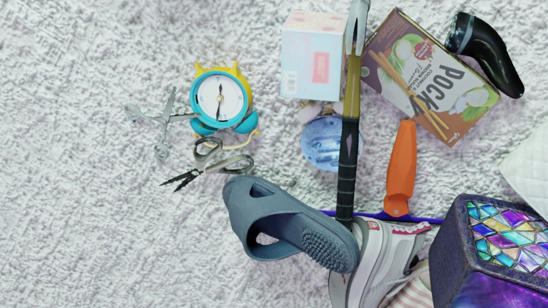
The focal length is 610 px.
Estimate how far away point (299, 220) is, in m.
0.813
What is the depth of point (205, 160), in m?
0.893
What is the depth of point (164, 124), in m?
0.874
